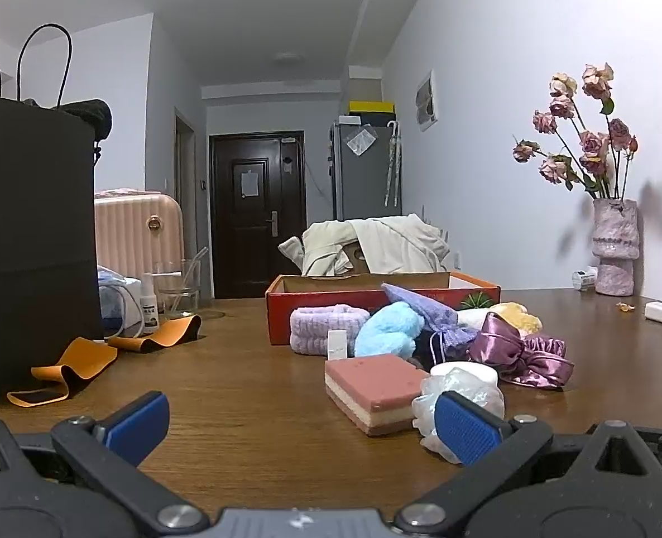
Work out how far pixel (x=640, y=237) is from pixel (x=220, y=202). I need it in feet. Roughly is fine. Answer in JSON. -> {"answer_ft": 15}
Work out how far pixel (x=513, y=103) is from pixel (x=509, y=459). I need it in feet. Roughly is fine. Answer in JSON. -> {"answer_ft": 6}
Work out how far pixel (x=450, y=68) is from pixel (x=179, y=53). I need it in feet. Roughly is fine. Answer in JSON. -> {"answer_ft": 9}
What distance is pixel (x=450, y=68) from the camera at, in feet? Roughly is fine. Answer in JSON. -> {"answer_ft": 7}
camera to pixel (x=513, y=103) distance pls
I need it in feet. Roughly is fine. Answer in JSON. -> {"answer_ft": 5}
